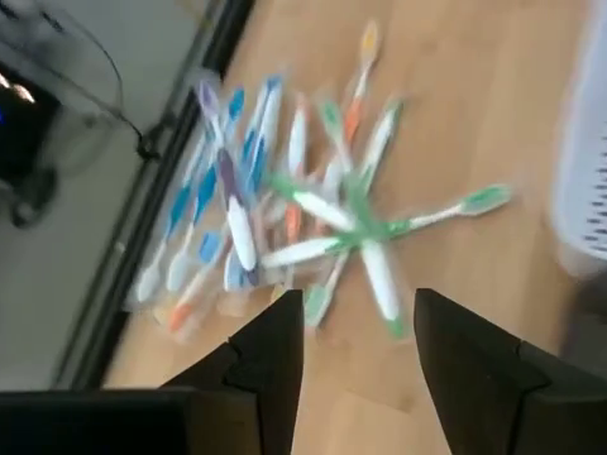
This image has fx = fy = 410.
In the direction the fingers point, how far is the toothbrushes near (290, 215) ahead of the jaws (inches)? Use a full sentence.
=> Moving straight along its axis, the tool tip reaches the level of the toothbrushes near (290, 215) after 7.9 inches.
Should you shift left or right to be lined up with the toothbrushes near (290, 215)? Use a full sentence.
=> Relative to the gripper, the toothbrushes near (290, 215) are on the left.
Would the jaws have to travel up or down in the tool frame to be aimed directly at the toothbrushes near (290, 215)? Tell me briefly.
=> Shift down.
